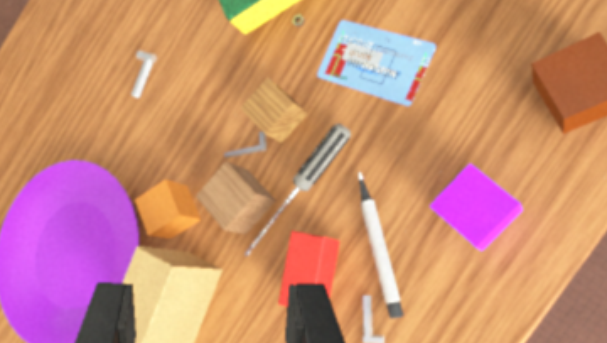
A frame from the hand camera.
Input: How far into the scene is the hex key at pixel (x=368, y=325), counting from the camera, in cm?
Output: 45.5 cm
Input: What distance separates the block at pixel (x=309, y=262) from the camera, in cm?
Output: 44.5 cm
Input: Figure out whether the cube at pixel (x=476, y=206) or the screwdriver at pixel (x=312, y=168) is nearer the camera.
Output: the cube
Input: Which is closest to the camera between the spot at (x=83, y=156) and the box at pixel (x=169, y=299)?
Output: the box at pixel (x=169, y=299)
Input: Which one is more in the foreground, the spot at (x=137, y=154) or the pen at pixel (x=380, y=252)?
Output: the pen at pixel (x=380, y=252)
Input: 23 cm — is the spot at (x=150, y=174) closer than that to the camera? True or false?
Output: false
